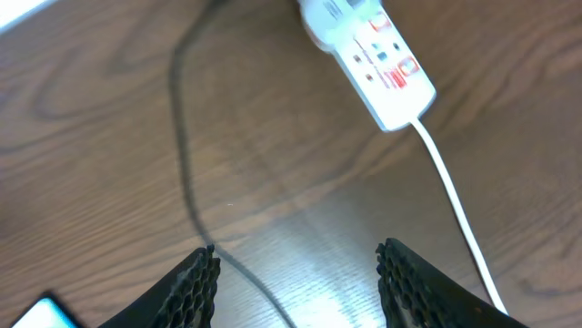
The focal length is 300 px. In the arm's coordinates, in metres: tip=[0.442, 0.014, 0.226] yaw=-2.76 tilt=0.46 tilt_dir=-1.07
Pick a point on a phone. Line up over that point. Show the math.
Phone: pixel (49, 310)
Going straight down, the gripper lands at: (301, 199)
Gap right in the picture ≈ -0.290 m
Gap up in the picture ≈ -0.132 m
Picture right, in the arm's axes = (cos(yaw), sin(yaw)) = (cos(-2.76), sin(-2.76)) = (-0.928, -0.372)
Picture up, in the arm's axes = (-sin(yaw), cos(yaw)) = (0.372, -0.928)
Move = gap right × picture right + gap up × picture up = -0.290 × (-0.928, -0.372) + (-0.132) × (0.372, -0.928) = (0.220, 0.230) m
Goal = tip + move = (0.442, 0.014) + (0.220, 0.230) = (0.662, 0.244) m
Length of the move = √(0.220² + 0.230²) = 0.318 m
Lined up to begin with (within 0.02 m)? 0.318 ≥ 0.02, so no
